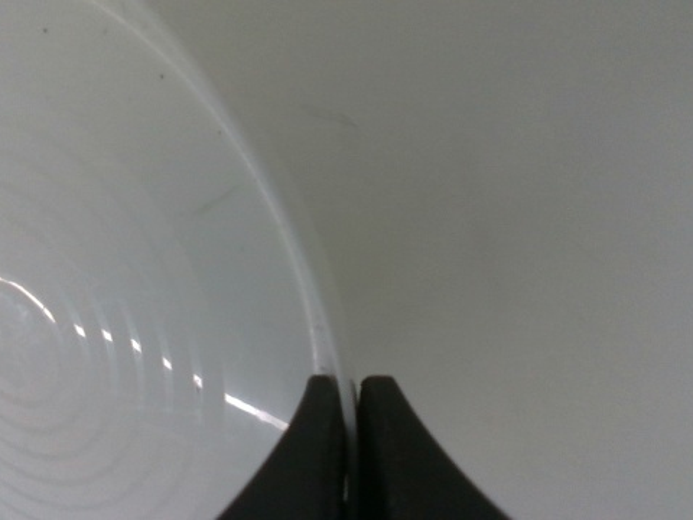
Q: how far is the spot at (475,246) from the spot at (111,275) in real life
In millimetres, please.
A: 102 millimetres
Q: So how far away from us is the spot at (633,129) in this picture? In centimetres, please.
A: 17 centimetres
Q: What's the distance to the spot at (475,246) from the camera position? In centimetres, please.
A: 19 centimetres
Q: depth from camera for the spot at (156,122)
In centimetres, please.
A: 12 centimetres
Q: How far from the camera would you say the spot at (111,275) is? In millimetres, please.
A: 128 millimetres
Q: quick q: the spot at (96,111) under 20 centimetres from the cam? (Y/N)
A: Y
